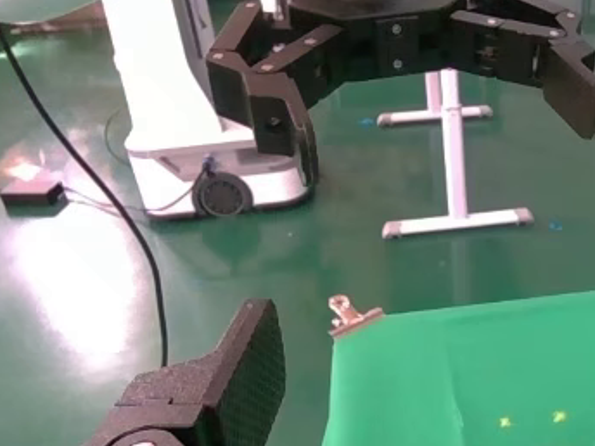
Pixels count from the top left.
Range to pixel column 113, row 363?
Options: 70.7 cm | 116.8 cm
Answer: 116.8 cm
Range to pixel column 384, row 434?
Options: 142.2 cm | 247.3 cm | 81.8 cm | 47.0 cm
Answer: 81.8 cm
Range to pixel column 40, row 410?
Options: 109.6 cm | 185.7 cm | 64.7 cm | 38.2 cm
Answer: 109.6 cm
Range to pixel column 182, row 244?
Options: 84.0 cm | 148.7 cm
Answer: 148.7 cm
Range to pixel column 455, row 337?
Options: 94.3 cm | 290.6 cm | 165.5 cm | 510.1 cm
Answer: 94.3 cm
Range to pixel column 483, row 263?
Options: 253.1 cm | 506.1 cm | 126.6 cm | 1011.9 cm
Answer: 126.6 cm
